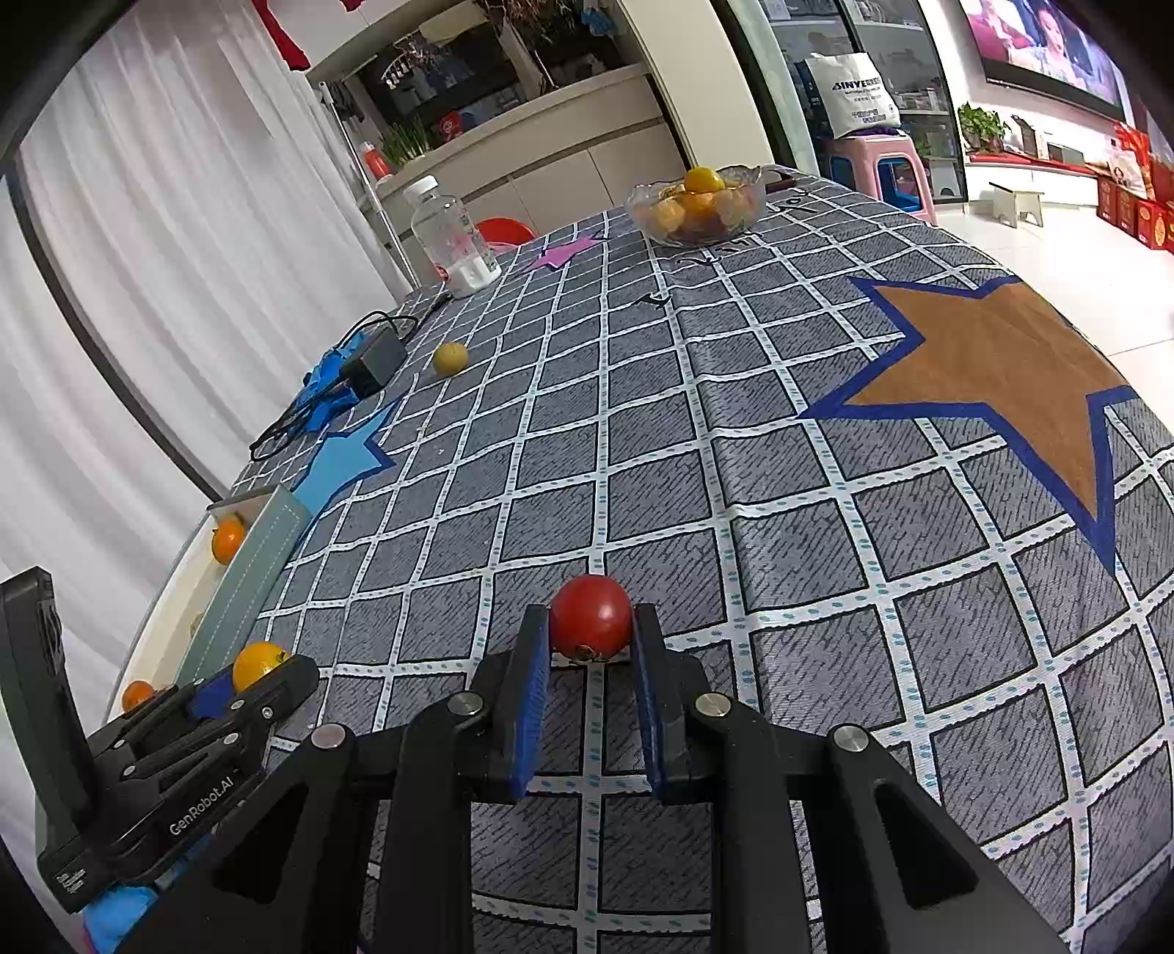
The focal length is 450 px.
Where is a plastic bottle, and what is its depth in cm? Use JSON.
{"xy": [462, 260], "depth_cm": 46.3}
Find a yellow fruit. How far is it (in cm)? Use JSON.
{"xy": [698, 180], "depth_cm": 31.0}
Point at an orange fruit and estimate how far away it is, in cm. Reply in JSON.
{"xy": [230, 531], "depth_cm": 27.7}
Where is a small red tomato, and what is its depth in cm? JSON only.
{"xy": [593, 607], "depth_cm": 10.9}
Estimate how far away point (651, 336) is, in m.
0.240
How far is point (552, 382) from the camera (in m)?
0.249
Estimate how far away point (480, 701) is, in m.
0.075
